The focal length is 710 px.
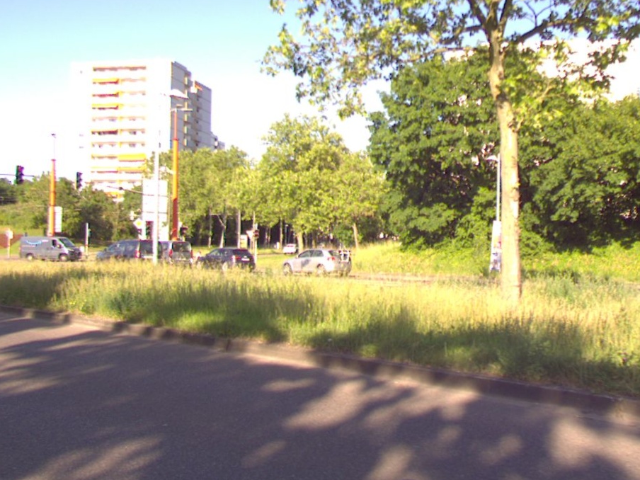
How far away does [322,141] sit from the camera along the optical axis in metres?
79.3

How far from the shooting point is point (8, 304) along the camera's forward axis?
14954mm

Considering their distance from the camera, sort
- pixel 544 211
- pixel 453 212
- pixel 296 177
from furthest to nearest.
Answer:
pixel 296 177 → pixel 453 212 → pixel 544 211

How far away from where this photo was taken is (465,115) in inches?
1444

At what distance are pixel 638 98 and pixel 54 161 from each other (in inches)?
2409

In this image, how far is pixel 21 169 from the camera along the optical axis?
46.0 m

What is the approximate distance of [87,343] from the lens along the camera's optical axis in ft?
34.0

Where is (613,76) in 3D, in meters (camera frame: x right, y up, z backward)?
(5.42, 2.94, -12.50)

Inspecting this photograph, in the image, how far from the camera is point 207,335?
9658 millimetres

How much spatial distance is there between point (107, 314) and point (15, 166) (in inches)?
1483

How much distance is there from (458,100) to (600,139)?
360 inches

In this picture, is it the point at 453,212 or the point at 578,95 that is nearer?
the point at 578,95

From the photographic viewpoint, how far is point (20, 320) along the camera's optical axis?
13.4 m

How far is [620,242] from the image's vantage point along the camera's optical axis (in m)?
35.9

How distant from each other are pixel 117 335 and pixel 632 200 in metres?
35.6

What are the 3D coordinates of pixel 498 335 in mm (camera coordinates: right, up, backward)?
(2047, -1056, -7882)

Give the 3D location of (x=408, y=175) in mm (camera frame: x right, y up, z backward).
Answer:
(5145, 3617, -40363)

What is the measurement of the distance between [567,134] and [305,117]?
46.8m

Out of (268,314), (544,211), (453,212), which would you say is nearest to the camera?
(268,314)

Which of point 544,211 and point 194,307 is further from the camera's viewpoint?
point 544,211

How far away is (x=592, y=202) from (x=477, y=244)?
9.30 m

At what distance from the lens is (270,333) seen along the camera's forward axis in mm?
9028

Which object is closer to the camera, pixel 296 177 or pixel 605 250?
pixel 605 250
